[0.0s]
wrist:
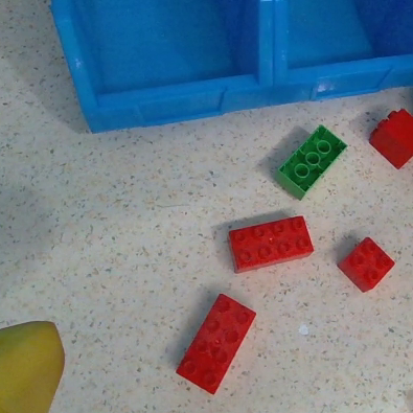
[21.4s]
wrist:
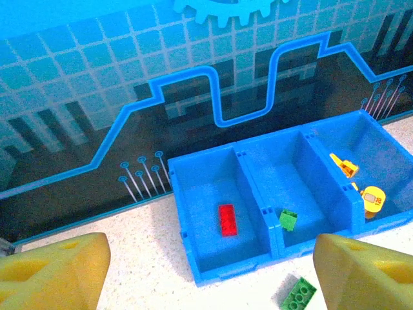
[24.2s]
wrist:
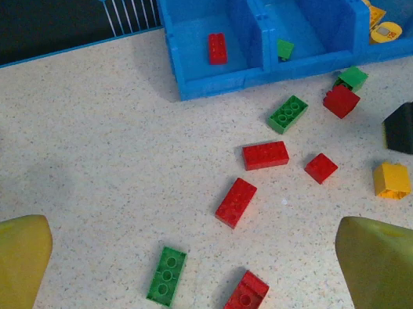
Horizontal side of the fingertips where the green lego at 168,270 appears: left
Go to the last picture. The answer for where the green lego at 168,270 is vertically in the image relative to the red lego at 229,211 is down.
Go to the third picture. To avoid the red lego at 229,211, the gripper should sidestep left.
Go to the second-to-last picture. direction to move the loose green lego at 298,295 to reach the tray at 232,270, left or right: left
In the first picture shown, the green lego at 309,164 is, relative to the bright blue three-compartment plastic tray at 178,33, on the right.
